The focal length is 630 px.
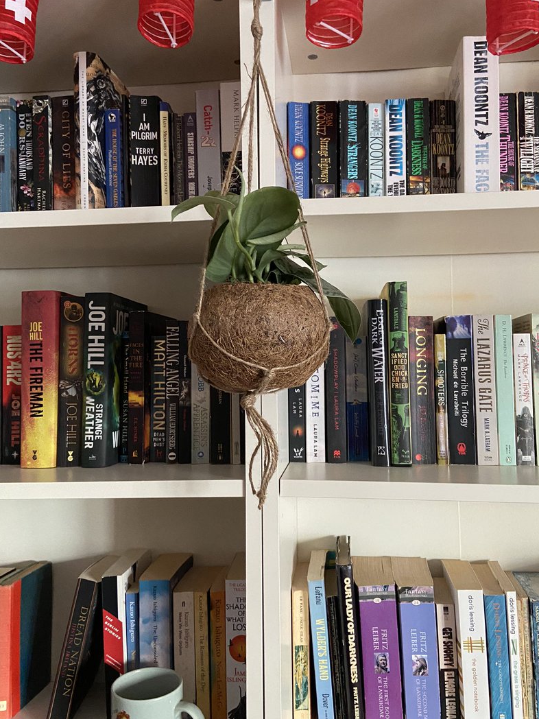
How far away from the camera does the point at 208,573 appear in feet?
3.43

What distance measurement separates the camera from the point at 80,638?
3.15 feet

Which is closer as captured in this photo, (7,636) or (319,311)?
(319,311)

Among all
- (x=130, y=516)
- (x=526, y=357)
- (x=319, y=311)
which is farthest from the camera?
(x=130, y=516)

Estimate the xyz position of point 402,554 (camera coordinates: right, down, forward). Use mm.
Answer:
(223, 326, 1070)

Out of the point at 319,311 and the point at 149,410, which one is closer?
the point at 319,311

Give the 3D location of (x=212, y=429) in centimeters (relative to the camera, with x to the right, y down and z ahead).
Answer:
(-9, 11, 96)

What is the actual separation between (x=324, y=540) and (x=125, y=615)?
13.4 inches

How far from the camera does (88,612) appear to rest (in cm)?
96

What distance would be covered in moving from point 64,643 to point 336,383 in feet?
1.86

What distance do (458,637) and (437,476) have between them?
26cm

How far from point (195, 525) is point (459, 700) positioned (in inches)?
19.1

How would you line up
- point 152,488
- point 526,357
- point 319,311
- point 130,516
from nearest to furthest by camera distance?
point 319,311
point 152,488
point 526,357
point 130,516

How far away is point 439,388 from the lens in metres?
0.95

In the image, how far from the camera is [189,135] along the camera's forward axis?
0.96m

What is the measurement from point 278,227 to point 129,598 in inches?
24.9

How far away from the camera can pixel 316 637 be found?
2.99 ft

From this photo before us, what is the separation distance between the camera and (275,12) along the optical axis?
786 millimetres

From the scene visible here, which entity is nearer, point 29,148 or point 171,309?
point 29,148

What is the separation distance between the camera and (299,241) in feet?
2.87

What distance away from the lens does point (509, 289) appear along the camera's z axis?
3.48 feet

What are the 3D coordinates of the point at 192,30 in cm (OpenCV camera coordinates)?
(-9, -40, 76)

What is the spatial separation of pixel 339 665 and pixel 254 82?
0.78 metres
